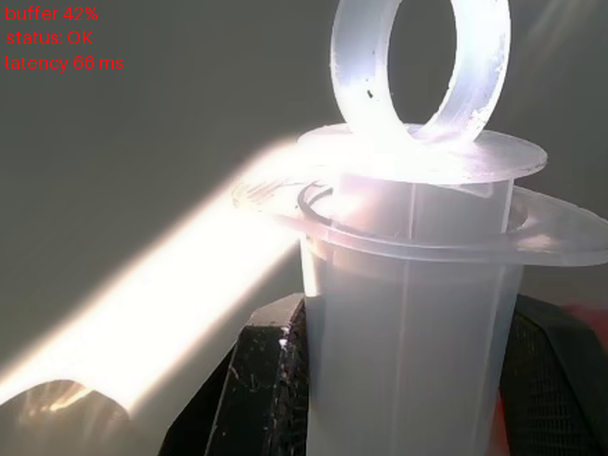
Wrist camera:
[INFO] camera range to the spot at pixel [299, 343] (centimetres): 8.3
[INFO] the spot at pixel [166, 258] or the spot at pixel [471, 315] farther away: spot at pixel [166, 258]
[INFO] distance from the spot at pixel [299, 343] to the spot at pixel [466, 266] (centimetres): 2.7
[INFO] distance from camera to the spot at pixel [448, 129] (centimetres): 8.0
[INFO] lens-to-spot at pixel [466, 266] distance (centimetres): 7.7
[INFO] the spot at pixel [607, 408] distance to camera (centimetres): 6.0
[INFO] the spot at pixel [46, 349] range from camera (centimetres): 13.6
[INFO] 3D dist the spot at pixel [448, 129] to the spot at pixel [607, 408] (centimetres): 4.3
